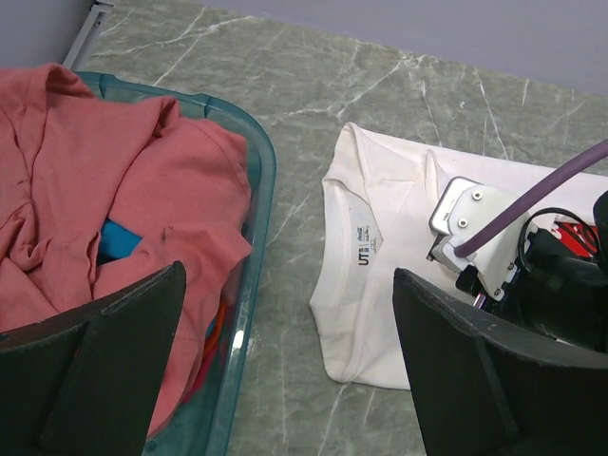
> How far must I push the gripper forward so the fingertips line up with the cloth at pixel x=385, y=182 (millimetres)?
245 millimetres
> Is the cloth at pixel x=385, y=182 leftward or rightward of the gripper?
right
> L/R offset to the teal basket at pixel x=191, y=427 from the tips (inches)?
left by 3.4 inches
